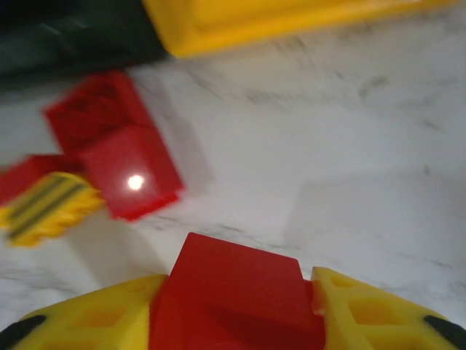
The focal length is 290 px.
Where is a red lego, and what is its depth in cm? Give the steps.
Position in the image: (104, 105)
Endpoints: (52, 127), (138, 95)
Apparent span = √((138 − 52)² + (127 − 95)²) = 92 px
Actual span ≈ 4.9 cm
Depth = focal length × actual span ÷ apparent span = 290 × 4.9 ÷ 92 = 15.4 cm
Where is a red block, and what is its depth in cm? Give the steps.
Position in the image: (129, 165)
Endpoints: (113, 132), (150, 211)
Apparent span = √((150 − 113)² + (211 − 132)²) = 87 px
Actual span ≈ 4.2 cm
Depth = focal length × actual span ÷ apparent span = 290 × 4.2 ÷ 87 = 14.0 cm
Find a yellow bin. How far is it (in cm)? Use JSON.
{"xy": [193, 27], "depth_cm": 11.7}
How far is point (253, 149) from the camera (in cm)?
15.7
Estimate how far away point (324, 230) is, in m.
0.154
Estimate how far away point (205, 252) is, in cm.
8.7
